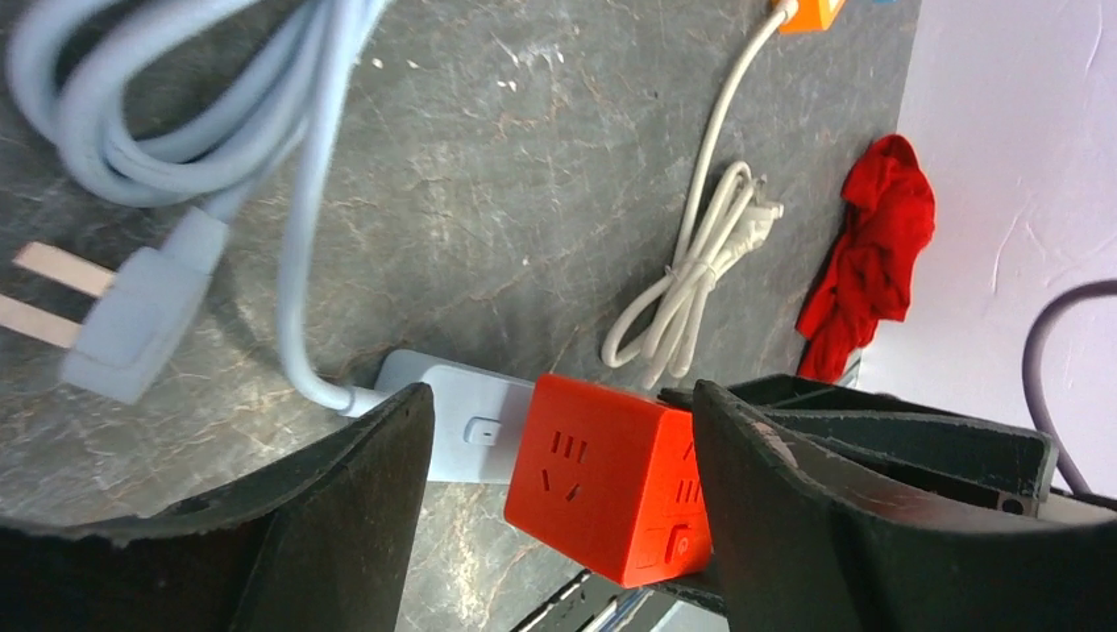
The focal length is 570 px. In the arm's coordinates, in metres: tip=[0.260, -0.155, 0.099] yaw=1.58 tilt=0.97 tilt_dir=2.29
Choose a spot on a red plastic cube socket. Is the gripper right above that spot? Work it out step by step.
Red plastic cube socket: at (606, 490)
Where the gripper would land: (374, 318)
Error right in the image ≈ 0.027 m
Error up in the image ≈ -0.047 m
Image right, in the arm's axes = (cos(yaw), sin(yaw)) = (cos(1.58), sin(1.58)) = (-0.009, 1.000)
Image up, in the arm's axes = (-sin(yaw), cos(yaw)) = (-1.000, -0.009)
Move = error right × image right + error up × image up = 0.027 × (-0.009, 1.000) + (-0.047) × (-1.000, -0.009) = (0.047, 0.027) m
Goal = tip + move = (0.260, -0.155) + (0.047, 0.027) = (0.307, -0.128) m
Distance to move = √(0.047² + 0.027²) = 0.054 m
Lined up (within 0.02 m)? 0.054 ≥ 0.02, so no
